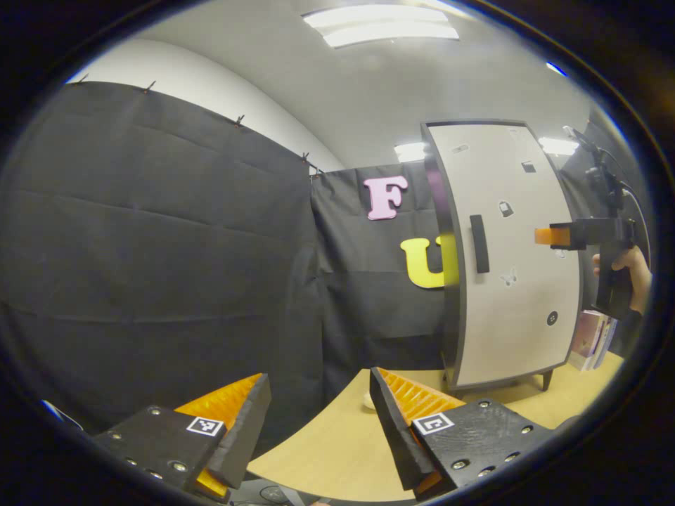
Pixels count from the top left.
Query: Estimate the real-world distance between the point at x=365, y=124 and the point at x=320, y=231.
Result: 242.8 cm
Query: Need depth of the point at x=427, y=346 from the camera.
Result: 110.4 cm
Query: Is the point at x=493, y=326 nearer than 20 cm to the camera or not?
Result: nope
